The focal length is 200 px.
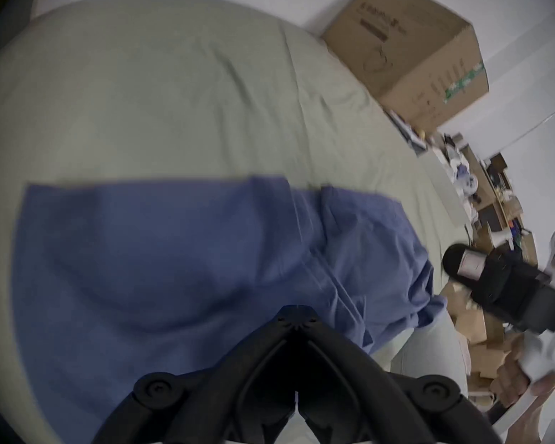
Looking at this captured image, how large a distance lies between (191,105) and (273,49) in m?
0.323

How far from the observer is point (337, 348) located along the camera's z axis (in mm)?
65

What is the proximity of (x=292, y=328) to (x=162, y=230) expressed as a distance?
0.101 meters

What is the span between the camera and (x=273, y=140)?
21.4 cm

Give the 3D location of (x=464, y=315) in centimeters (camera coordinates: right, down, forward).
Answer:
(104.0, 54.5, 73.2)

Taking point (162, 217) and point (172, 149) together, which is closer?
point (162, 217)

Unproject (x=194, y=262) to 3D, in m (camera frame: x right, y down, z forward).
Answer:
(-0.054, 0.026, 0.124)

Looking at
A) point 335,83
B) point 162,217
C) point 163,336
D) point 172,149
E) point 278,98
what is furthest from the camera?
point 335,83

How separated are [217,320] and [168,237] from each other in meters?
0.062

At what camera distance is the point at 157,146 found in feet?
0.481

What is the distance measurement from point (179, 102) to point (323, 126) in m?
0.205

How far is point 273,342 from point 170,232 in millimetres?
96

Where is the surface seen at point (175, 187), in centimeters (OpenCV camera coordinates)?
(-7.7, -2.5, 14.0)

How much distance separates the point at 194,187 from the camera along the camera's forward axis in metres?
0.146

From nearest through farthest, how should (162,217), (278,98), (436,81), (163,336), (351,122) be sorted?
1. (163,336)
2. (162,217)
3. (278,98)
4. (351,122)
5. (436,81)

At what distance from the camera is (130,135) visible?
0.137 m

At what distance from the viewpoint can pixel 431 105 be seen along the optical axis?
0.594 meters

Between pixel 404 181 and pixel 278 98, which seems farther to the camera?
pixel 404 181

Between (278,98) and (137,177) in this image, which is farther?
(278,98)

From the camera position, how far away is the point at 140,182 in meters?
0.128

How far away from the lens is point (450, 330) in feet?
0.702

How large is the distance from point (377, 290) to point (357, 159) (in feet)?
0.701

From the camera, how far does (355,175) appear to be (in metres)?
0.269
